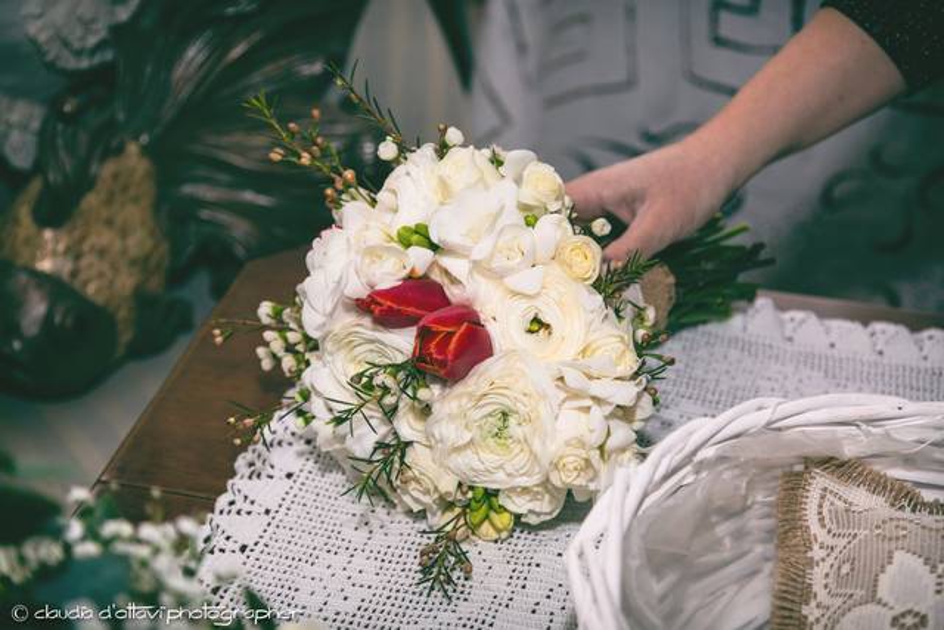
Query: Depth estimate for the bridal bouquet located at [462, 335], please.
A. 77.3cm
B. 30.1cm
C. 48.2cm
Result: A.
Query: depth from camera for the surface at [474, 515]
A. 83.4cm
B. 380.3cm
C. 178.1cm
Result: A.
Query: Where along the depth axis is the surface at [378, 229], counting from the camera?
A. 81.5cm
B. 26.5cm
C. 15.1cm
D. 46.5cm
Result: A.
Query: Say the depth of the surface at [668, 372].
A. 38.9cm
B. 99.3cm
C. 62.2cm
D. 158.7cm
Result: B.
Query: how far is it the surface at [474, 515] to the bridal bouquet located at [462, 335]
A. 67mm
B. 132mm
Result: B.
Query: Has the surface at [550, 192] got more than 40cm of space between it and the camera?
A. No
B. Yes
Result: B.
